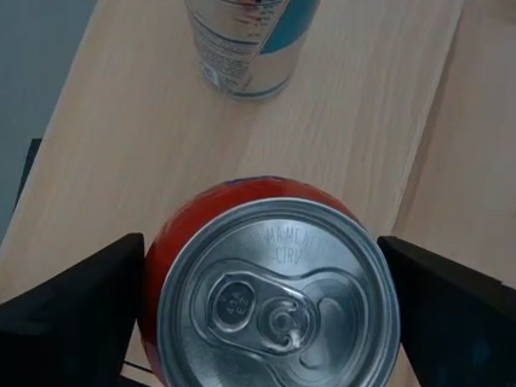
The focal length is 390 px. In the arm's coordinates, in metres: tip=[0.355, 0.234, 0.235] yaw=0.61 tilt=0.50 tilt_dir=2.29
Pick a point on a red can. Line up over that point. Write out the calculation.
Red can: pixel (262, 300)
Spot straight below the gripper: (271, 257)
Gap right in the image ≈ -0.003 m
Gap up in the image ≈ -0.009 m
Image right, in the arm's axes = (cos(yaw), sin(yaw)) = (cos(0.61), sin(0.61)) = (0.820, 0.573)
Image up, in the arm's axes = (-sin(yaw), cos(yaw)) = (-0.573, 0.820)
Move = gap right × image right + gap up × image up = -0.003 × (0.820, 0.573) + (-0.009) × (-0.573, 0.820) = (0.003, -0.009) m
Target = tip + move = (0.355, 0.234) + (0.003, -0.009) = (0.358, 0.225) m
Length of the move = √(0.003² + (-0.009)²) = 0.009 m
Lined up already (within 0.02 m)? 0.009 < 0.02, so yes
